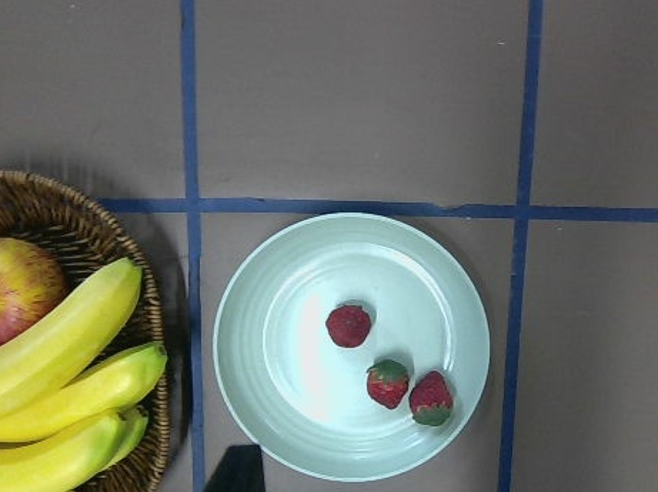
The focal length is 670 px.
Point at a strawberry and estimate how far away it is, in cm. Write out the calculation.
Position in the image: (430, 397)
Edges: (421, 381), (440, 424)
Size in the image = √((440 - 421)² + (424 - 381)²) = 47 px
Actual size ≈ 3.4 cm
Distance = focal length × actual size / size in the image = 670 × 3.4 / 47 = 48.5 cm
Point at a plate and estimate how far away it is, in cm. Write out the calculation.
Position in the image: (291, 387)
Edges: (213, 347), (488, 347)
Size in the image = 488 - 213 = 275 px
Actual size ≈ 19.6 cm
Distance = focal length × actual size / size in the image = 670 × 19.6 / 275 = 47.8 cm
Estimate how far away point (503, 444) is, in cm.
51.3
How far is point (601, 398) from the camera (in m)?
0.504
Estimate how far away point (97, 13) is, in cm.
45.7
